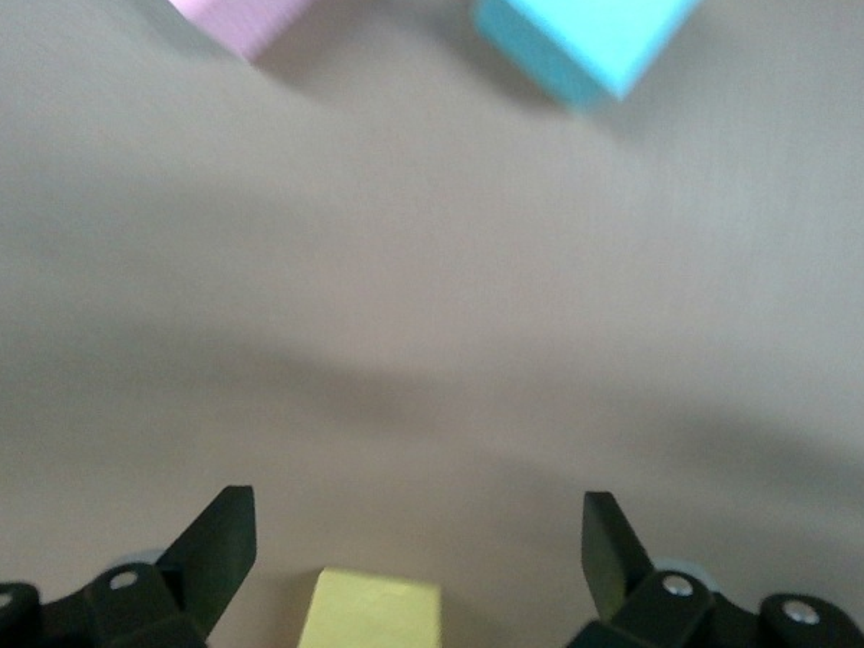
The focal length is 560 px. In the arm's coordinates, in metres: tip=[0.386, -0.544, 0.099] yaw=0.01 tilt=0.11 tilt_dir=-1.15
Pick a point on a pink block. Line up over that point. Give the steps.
Pink block: at (244, 0)
Going straight down, the gripper lands at: (423, 396)
Gap right in the picture ≈ -0.060 m
Gap up in the picture ≈ 0.165 m
Picture right, in the arm's axes = (cos(yaw), sin(yaw)) = (cos(0.01), sin(0.01)) = (1.000, 0.010)
Picture up, in the arm's axes = (-sin(yaw), cos(yaw)) = (-0.010, 1.000)
Move = gap right × picture right + gap up × picture up = -0.060 × (1.000, 0.010) + 0.165 × (-0.010, 1.000) = (-0.062, 0.164) m
New position = tip + move = (0.386, -0.544) + (-0.062, 0.164) = (0.324, -0.380) m
Length of the move = √((-0.062)² + 0.164²) = 0.175 m
Lined up before the move (within 0.02 m)? 0.175 ≥ 0.02, so no
